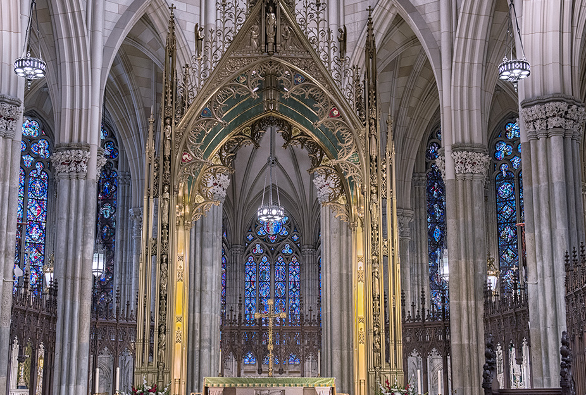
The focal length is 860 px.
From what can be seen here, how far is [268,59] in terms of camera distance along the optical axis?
17519 millimetres

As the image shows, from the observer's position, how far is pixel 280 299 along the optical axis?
39.4 m

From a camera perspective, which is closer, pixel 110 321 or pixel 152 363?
pixel 152 363

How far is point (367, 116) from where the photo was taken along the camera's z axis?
17.5 m

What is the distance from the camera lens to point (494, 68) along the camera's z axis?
24.2m

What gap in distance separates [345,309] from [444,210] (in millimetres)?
9429

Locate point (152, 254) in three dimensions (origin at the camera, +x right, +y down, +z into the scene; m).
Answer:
(-2.78, 1.13, 16.90)

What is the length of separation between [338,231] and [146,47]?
338 inches

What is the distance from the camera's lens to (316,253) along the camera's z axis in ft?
130

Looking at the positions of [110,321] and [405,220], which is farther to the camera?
[405,220]

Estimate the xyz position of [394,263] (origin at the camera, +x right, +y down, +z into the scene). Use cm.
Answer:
(199, 129, 1691)

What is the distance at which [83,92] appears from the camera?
73.4 ft

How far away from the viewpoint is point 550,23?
18.4 m

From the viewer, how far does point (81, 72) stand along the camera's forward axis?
22383mm

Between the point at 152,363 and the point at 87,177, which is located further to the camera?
the point at 87,177

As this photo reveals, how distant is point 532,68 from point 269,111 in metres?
5.70

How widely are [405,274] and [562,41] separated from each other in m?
13.8

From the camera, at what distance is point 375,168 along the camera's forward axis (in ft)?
56.8

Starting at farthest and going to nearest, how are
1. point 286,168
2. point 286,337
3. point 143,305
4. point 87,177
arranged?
1. point 286,168
2. point 286,337
3. point 87,177
4. point 143,305

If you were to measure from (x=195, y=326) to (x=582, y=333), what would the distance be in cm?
1175

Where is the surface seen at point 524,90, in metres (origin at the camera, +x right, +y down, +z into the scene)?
(4.97, -2.29, 18.65)

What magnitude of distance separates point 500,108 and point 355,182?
49.7 ft

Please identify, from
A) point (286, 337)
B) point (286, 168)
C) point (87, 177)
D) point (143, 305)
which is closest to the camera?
point (143, 305)
